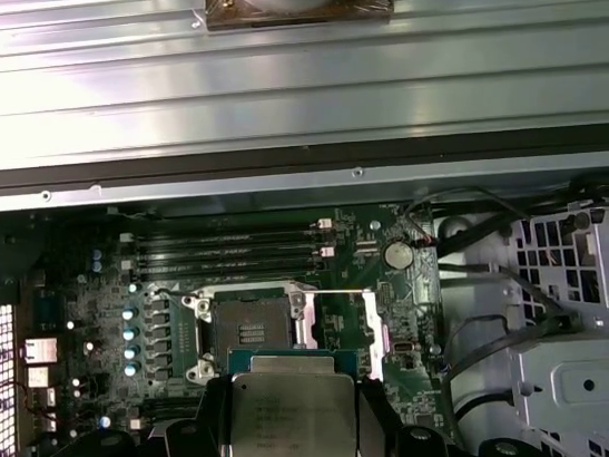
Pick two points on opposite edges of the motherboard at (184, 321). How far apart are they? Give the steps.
Physical size ≈ 30.5 cm
Edge pixels: (34, 324), (441, 317)
Apparent size = √((441 − 34)² + (324 − 317)²) = 407 px
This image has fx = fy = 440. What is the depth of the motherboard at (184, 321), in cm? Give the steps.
Depth = focal length × physical size ÷ apparent size = 440 × 30.5 ÷ 407 = 33.0 cm
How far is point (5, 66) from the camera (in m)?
0.386
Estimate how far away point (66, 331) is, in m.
0.335
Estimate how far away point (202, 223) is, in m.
0.341
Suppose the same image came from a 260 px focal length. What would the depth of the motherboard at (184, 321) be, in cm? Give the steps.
Depth = focal length × physical size ÷ apparent size = 260 × 30.5 ÷ 407 = 19.5 cm
